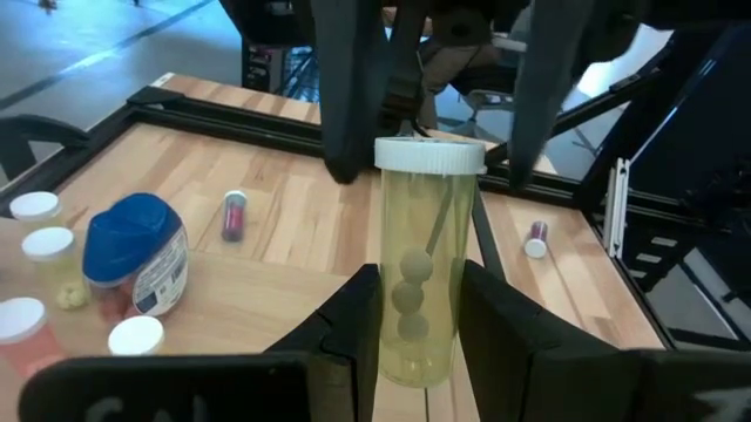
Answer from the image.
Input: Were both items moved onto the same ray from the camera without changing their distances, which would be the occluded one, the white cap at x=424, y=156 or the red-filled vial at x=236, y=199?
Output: the red-filled vial
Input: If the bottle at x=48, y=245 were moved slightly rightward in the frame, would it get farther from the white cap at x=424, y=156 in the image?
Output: no
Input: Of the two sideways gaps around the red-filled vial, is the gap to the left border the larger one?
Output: no
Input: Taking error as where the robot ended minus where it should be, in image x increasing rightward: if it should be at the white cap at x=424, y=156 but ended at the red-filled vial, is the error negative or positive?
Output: negative
